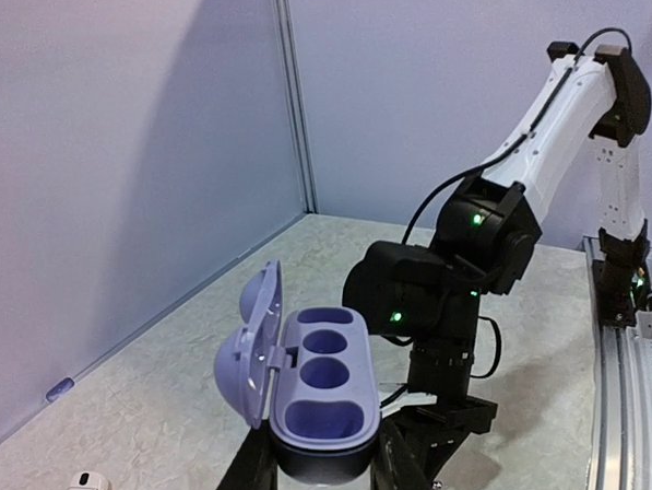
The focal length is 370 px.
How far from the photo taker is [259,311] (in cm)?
9.2

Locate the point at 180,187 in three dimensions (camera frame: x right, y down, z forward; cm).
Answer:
(-28.7, -11.3, 69.1)

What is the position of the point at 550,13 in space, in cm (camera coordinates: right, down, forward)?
(44.4, -45.4, 54.3)

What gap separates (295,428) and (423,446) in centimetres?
23.9

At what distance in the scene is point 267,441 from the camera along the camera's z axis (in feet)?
0.264

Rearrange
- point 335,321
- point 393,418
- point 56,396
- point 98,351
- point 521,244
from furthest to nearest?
point 98,351 → point 56,396 → point 393,418 → point 521,244 → point 335,321

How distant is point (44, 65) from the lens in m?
0.409

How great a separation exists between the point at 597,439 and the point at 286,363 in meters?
0.432

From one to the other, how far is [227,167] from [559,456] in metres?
0.785

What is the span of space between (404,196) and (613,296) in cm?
55.0

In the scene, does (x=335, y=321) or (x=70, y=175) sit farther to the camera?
(x=70, y=175)

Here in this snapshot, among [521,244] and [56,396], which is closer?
[521,244]

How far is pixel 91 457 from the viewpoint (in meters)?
0.369

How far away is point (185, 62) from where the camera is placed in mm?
639

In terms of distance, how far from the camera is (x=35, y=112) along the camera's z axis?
41.8cm

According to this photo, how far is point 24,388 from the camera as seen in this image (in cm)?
43.8

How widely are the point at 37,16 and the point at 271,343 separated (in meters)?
0.630

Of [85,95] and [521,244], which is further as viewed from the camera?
[85,95]

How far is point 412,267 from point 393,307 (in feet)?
0.104

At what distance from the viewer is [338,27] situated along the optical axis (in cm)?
79.5

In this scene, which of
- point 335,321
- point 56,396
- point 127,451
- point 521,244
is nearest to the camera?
point 335,321

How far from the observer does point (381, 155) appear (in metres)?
0.898

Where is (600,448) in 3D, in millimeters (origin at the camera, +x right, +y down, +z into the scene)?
(311, 230, 298)
